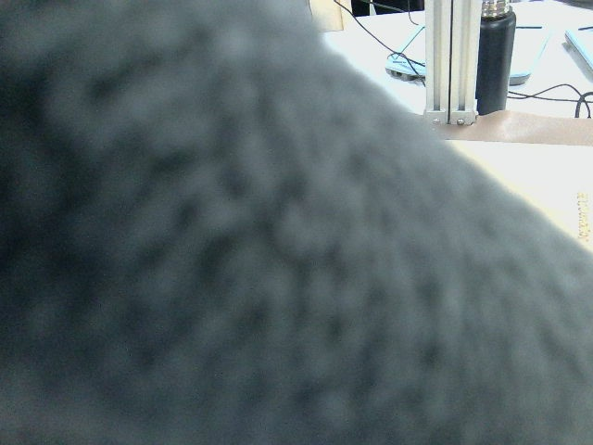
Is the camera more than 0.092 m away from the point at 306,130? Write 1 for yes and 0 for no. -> 0
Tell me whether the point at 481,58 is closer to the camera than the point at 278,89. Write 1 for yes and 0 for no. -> 0
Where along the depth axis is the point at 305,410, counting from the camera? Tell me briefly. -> Approximately 0.059 m.
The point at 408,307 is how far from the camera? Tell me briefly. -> Around 0.065 m.
